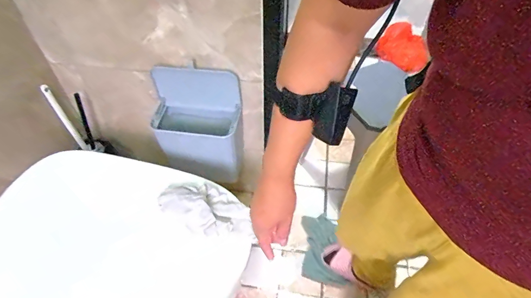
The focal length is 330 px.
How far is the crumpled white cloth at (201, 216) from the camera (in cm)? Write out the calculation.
Edges: (157, 200), (249, 217)
Real size ≈ 23.0 cm
Apparent size = √((249 − 157)² + (217 − 200)²) = 94 px
Depth = focal length × real size ÷ apparent size = 330 × 23.0 ÷ 94 = 80.7 cm
